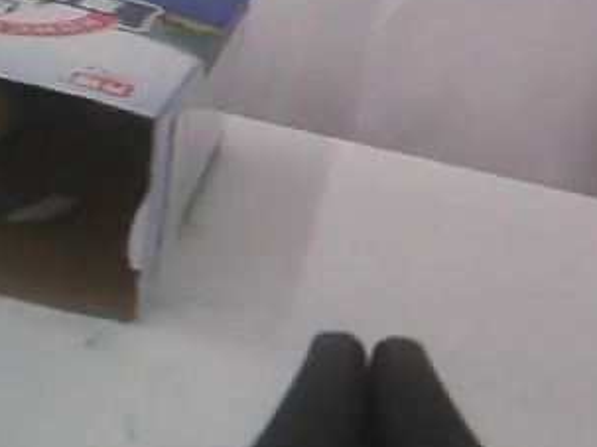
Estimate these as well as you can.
<question>Quick one: depth of the spot at pixel column 138, row 444?</question>
<answer>~49.1 centimetres</answer>
<question>What's the distance to the spot at pixel column 495, row 28 from the camera position?</question>
<answer>~76.5 centimetres</answer>
<question>Of the spot at pixel column 54, row 144 and the spot at pixel column 456, row 343, which is a longer way from the camera?</question>
<answer>the spot at pixel column 54, row 144</answer>
<question>What's the camera depth reading for the spot at pixel column 300, row 32?</question>
<answer>~79.2 centimetres</answer>
<question>Tell me the distance between the camera and the spot at pixel column 251, row 274.</question>
<answer>~62.4 centimetres</answer>
<question>quick q: the spot at pixel column 330, row 168 under 60 centimetres from the cam?</question>
<answer>no</answer>
